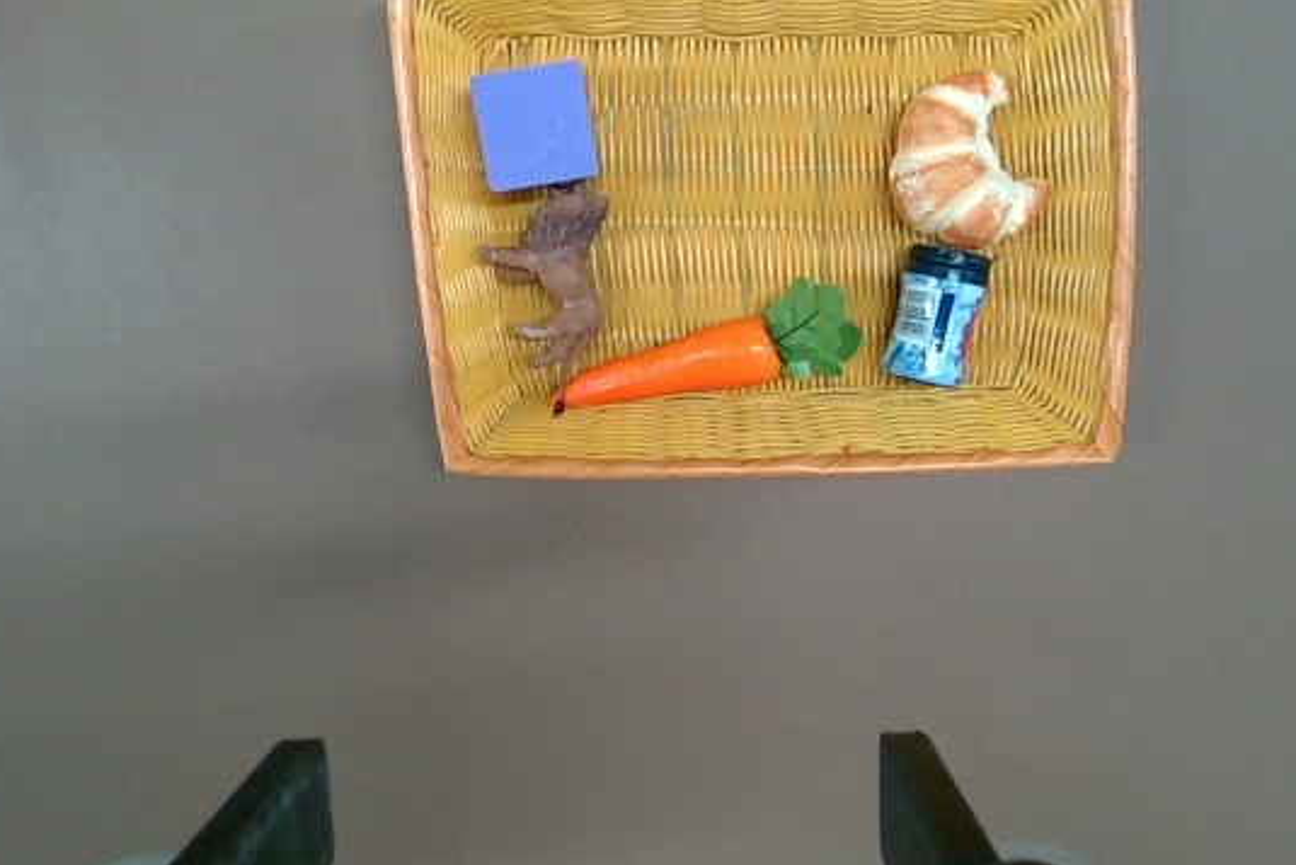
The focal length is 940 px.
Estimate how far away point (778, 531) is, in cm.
58.6
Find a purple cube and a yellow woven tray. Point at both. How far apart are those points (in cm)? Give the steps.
Purple cube: pixel (531, 112), depth ≈ 49.7 cm
Yellow woven tray: pixel (757, 66), depth ≈ 54.5 cm
Offset in the image plane ≈ 13.1 cm
Depth offset = 54.5 − 49.7 = 4.8 cm
Distance = √(offset in the image plane² + depth offset²) = √(13.1² + 4.8²) = 14.0 cm
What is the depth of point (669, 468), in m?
0.53
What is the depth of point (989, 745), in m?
0.61
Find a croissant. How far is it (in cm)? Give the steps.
Location: (950, 187)
Edge pixels: (927, 91), (994, 244)
Size in pixels = √((994 − 927)² + (244 − 91)²) = 167 px
True size ≈ 9.4 cm
Distance = focal length × true size / size in pixels = 940 × 9.4 / 167 = 52.9 cm
